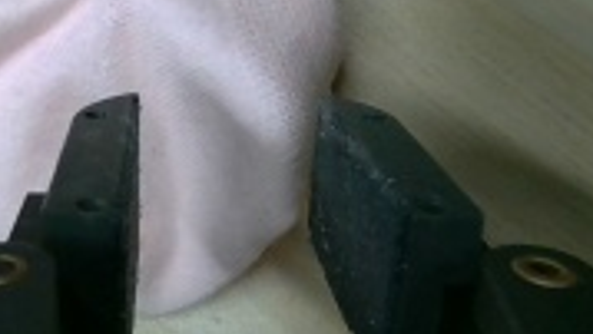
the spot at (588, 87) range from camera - 12.7 cm
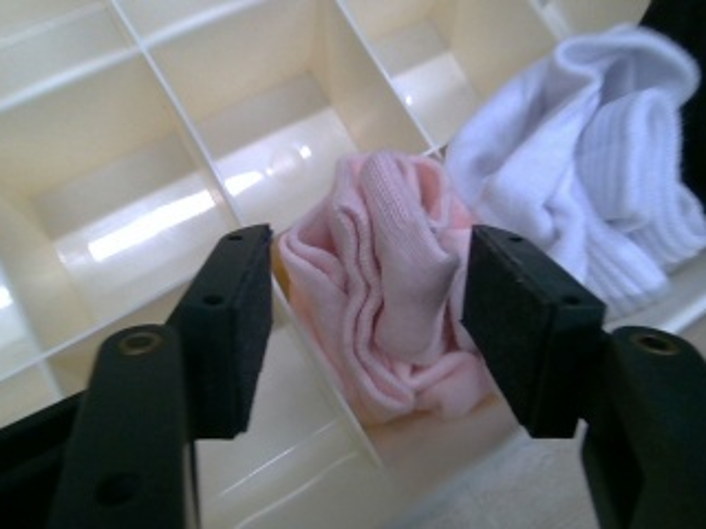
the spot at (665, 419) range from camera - 5.7 cm
